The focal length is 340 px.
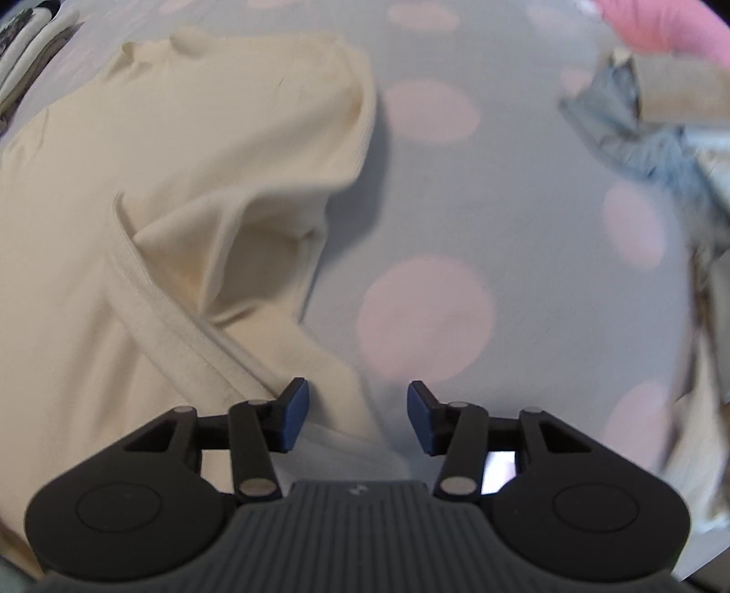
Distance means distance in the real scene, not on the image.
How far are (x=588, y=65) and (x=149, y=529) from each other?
0.447 metres

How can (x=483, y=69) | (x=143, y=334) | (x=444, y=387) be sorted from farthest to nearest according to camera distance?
(x=483, y=69), (x=444, y=387), (x=143, y=334)

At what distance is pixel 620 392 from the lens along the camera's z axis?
168mm

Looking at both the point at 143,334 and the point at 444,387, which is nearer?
the point at 143,334

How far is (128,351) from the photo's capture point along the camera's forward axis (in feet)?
0.566

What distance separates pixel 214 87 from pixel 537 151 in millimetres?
248

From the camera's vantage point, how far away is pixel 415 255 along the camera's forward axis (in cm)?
18.4

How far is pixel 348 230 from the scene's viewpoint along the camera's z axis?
7.34 inches

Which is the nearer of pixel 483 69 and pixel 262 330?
pixel 262 330

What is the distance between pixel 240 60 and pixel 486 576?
0.325m

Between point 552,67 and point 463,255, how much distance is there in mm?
238

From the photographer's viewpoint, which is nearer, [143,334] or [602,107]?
[143,334]

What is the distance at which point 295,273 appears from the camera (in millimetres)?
166

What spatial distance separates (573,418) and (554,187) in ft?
0.491

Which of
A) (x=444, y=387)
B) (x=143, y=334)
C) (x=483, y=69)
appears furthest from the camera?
(x=483, y=69)

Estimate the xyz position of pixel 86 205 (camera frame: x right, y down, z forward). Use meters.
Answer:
(-0.213, -0.082, 0.187)

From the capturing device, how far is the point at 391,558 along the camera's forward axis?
0.138 feet

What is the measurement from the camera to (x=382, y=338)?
0.576ft

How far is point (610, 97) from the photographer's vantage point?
21.3cm

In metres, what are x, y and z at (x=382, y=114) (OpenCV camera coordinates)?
(0.012, -0.135, 0.205)

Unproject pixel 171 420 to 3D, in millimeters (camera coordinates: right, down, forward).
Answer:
(-53, 29, 79)

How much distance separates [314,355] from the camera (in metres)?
0.162

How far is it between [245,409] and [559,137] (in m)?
0.269
